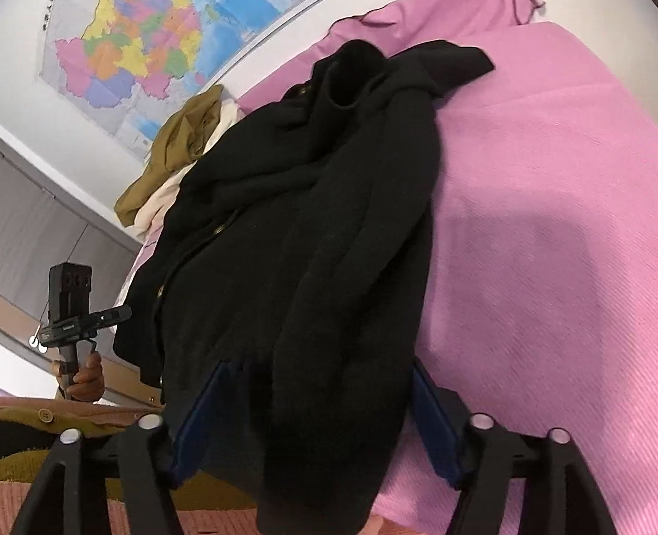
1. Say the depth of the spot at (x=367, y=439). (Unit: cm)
Somewhere near 9.9 cm.
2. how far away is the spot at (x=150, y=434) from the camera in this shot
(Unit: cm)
Roughly 5.9 cm from the viewpoint.
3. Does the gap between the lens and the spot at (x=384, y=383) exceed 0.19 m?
nope
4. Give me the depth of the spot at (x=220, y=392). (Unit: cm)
Roughly 9.3 cm.
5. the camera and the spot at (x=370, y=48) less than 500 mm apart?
yep
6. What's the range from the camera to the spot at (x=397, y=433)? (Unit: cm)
Roughly 9.9 cm from the viewpoint.
